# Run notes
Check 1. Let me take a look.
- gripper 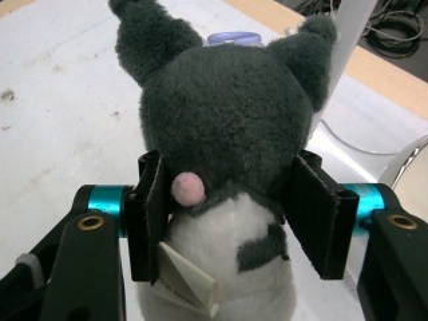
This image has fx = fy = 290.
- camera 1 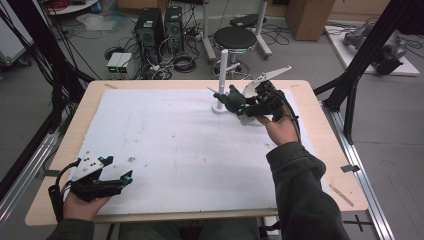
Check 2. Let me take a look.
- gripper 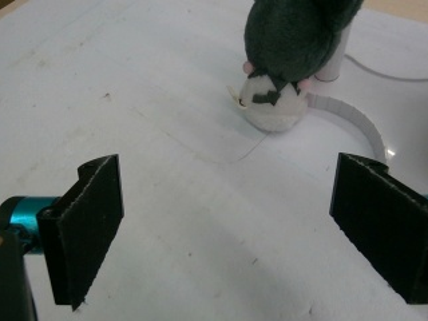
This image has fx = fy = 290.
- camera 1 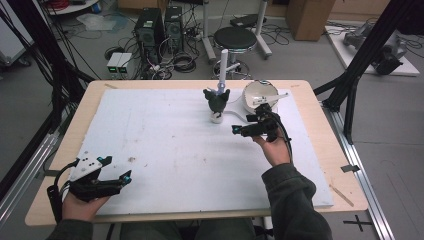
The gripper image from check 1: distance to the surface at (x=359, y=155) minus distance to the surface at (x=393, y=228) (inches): 9.2
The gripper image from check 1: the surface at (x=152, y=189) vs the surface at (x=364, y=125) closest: surface at (x=152, y=189)
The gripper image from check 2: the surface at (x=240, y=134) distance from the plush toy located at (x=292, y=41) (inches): 3.6
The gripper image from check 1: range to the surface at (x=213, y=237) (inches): 3.0
